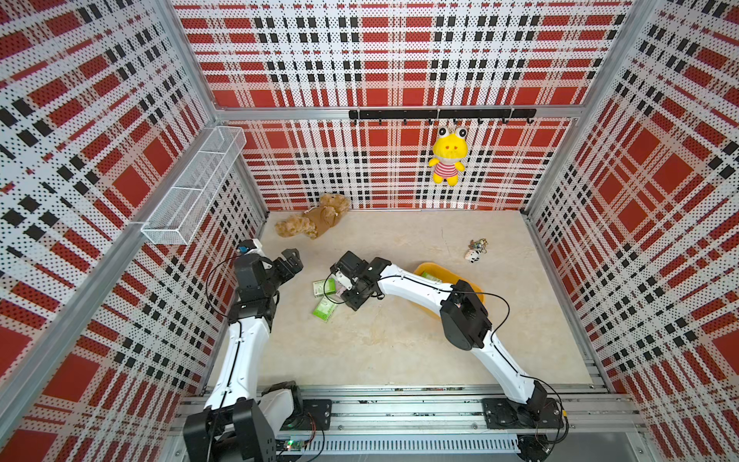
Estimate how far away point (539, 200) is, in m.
1.187
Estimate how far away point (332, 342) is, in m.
0.876
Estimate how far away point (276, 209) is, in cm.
127.9
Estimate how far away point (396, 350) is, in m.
0.863
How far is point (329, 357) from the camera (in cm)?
85.5
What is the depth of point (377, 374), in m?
0.824
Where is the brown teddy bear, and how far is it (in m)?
(331, 208), 1.069 m
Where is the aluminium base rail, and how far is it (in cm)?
(377, 422), 74.0 cm
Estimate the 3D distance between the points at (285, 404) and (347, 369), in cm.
24.6
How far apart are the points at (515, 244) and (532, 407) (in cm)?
63.5
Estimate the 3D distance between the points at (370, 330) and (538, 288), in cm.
61.7
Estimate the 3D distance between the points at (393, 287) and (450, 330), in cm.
16.1
